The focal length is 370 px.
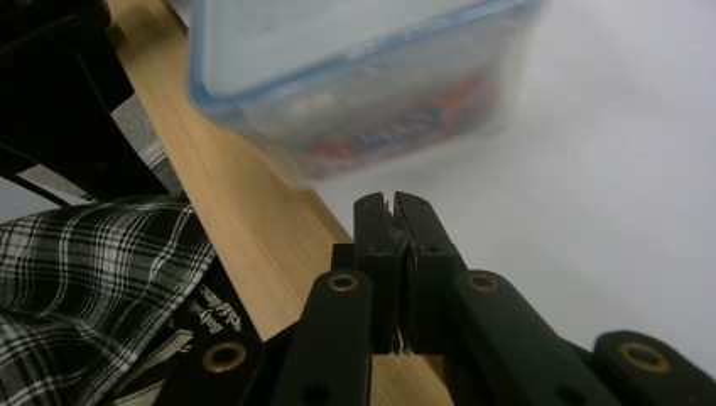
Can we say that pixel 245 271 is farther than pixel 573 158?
Yes

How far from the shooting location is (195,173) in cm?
22.8

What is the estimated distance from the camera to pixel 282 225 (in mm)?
192

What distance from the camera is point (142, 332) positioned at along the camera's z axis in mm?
221

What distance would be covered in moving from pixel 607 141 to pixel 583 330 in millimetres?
80

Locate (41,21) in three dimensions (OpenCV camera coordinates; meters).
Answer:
(-0.252, -0.145, 0.292)

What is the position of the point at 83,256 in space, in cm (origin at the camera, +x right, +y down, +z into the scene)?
(-19.2, 3.8, 25.5)

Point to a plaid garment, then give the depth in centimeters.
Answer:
(83, 271), 25.3 centimeters

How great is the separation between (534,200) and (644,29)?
3.92 inches

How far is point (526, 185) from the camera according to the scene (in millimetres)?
151

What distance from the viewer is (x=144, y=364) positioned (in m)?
0.218

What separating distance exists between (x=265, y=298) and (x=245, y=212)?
0.167ft

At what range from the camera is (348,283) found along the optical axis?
7.3cm

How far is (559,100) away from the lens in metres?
0.162

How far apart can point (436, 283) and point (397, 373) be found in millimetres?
78

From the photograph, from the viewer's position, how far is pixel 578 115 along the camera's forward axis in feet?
0.514

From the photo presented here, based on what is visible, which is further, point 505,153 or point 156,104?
point 156,104

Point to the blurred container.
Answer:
(363, 83)

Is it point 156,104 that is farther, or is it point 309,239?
point 156,104
